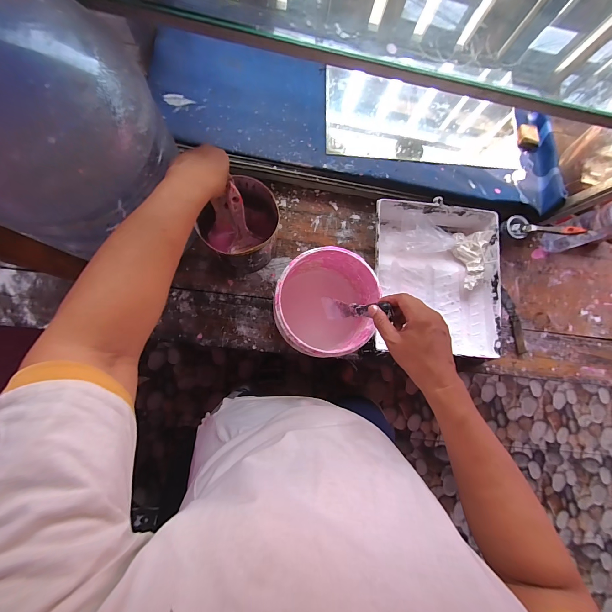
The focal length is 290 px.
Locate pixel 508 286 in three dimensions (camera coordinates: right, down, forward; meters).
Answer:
(0.517, -0.051, 0.741)

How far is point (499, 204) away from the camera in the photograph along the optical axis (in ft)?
2.292

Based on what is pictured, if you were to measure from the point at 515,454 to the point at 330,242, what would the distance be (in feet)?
5.071

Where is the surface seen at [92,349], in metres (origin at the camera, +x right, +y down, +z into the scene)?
(-0.177, 0.036, 0.241)

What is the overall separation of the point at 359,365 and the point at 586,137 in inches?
43.47

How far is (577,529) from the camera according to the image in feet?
4.724

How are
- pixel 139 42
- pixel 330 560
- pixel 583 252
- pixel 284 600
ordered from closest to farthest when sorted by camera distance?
1. pixel 284 600
2. pixel 330 560
3. pixel 139 42
4. pixel 583 252

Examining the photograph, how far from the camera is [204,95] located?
2.168ft

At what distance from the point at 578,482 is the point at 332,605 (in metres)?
2.042

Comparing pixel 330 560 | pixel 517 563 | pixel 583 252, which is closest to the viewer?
pixel 330 560

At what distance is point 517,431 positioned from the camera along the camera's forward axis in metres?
1.487

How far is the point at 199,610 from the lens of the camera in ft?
0.555

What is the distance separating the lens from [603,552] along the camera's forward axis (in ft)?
4.678

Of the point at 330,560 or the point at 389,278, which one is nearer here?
the point at 330,560

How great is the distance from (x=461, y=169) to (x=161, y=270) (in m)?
0.740

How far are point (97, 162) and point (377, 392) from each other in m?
1.373

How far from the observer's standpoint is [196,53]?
0.661 metres

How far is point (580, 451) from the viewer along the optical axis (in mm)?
1506

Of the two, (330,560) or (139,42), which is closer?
(330,560)

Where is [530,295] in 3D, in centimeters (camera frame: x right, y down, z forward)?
(58.7, -2.8, 75.7)

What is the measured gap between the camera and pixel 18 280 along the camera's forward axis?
23.86 inches

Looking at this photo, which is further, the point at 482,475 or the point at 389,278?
the point at 389,278

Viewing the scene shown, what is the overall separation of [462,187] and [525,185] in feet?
0.555
